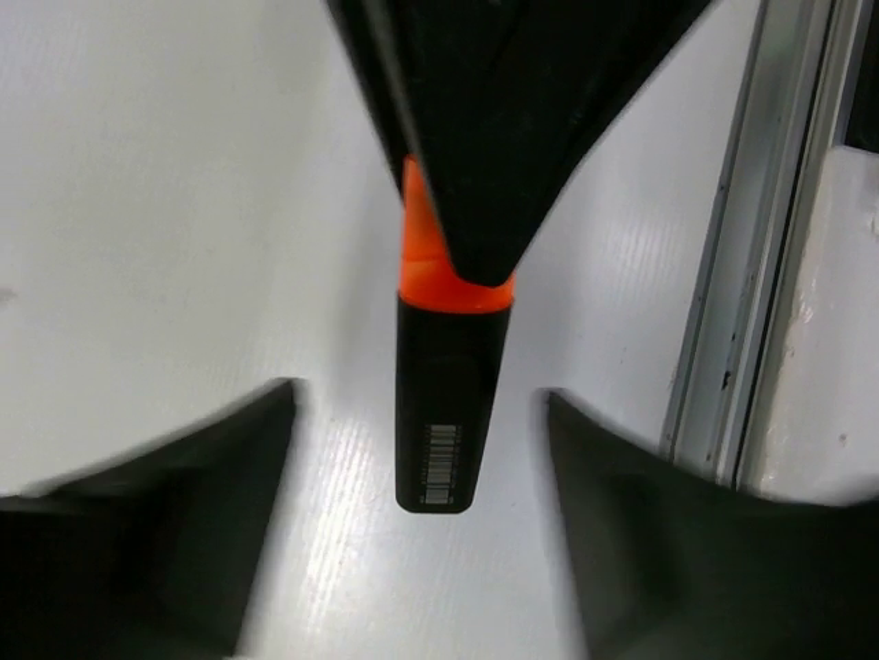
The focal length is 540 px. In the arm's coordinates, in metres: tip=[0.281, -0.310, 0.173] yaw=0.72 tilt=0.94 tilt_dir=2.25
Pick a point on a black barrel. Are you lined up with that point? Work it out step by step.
Black barrel: pixel (442, 426)
Spot straight below the gripper: (417, 395)
Error right in the picture ≈ 0.007 m
Error up in the picture ≈ -0.007 m
Picture right, in the arm's axes = (cos(yaw), sin(yaw)) = (cos(0.72), sin(0.72)) = (0.752, 0.659)
Picture up, in the arm's axes = (-sin(yaw), cos(yaw)) = (-0.659, 0.752)
Move = error right · picture right + error up · picture up = 0.007 · (0.752, 0.659) + (-0.007) · (-0.659, 0.752) = (0.010, -0.001) m
Goal = tip + move = (0.281, -0.310) + (0.010, -0.001) = (0.291, -0.311) m
Distance to move = √(0.010² + (-0.001)²) = 0.010 m
Lined up (within 0.02 m)? 0.010 < 0.02, so yes
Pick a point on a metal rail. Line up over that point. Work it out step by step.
Metal rail: pixel (769, 234)
Spot straight below the gripper: (417, 395)
Error right in the picture ≈ 0.215 m
Error up in the picture ≈ 0.089 m
Picture right, in the arm's axes = (cos(yaw), sin(yaw)) = (cos(0.72), sin(0.72)) = (0.752, 0.659)
Picture up, in the arm's axes = (-sin(yaw), cos(yaw)) = (-0.659, 0.752)
Move = error right · picture right + error up · picture up = 0.215 · (0.752, 0.659) + 0.089 · (-0.659, 0.752) = (0.103, 0.209) m
Goal = tip + move = (0.281, -0.310) + (0.103, 0.209) = (0.384, -0.101) m
Distance to move = √(0.103² + 0.209²) = 0.233 m
Lined up to begin with (within 0.02 m)? 0.233 ≥ 0.02, so no
